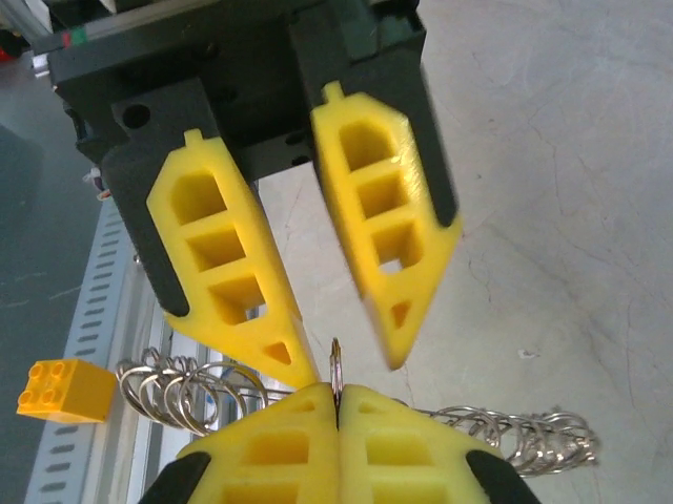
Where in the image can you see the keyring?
(337, 355)

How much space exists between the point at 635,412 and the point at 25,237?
48.8 cm

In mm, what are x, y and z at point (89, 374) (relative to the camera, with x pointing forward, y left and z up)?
(261, 154, -77)

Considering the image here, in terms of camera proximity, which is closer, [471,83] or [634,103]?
[634,103]

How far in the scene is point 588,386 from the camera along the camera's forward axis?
0.730 feet

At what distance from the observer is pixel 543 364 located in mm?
233

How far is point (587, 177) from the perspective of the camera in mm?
289

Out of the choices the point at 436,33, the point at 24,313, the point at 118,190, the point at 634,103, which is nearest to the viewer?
the point at 118,190

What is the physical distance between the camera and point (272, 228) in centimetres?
32.9

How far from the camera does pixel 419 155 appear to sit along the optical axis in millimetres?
93

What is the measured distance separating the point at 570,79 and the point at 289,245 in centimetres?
27.0

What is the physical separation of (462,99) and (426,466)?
1.159 ft

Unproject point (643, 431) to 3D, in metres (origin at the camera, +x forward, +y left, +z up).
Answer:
(0.207, -0.157, -0.090)

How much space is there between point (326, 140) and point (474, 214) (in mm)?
229

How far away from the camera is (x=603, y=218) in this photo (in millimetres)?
270

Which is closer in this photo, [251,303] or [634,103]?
[251,303]

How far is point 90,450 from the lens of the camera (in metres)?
0.266

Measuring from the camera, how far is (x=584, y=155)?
29.9cm
